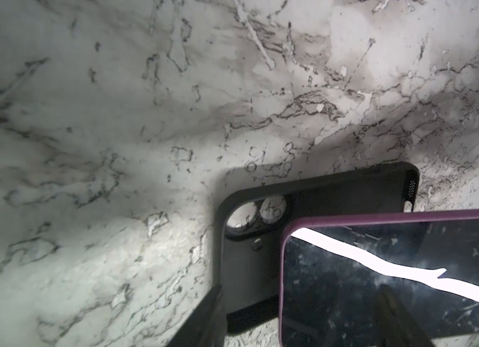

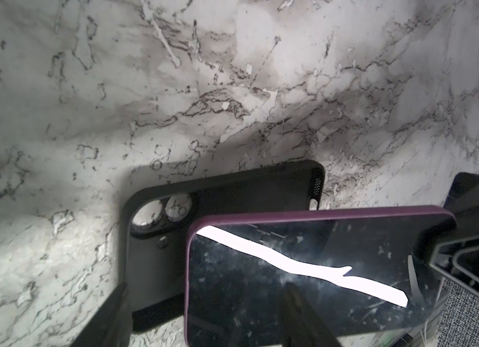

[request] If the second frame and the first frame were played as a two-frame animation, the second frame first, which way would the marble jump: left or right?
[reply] Right.
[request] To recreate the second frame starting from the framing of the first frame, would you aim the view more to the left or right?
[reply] Right.
